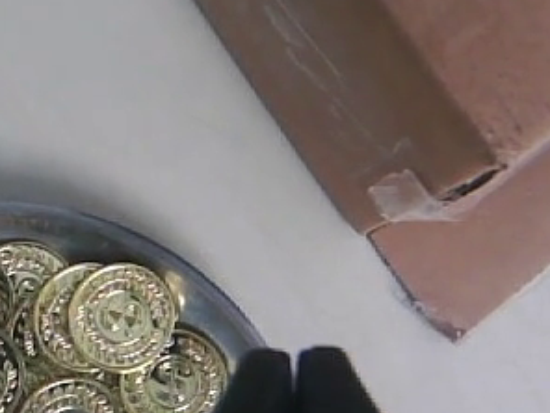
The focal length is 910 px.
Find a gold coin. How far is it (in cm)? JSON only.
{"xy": [123, 311], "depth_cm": 29.3}
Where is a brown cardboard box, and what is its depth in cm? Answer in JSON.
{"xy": [461, 21], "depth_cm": 24.7}
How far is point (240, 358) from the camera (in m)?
0.30
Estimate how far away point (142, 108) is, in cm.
32.4
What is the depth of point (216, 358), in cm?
30.1
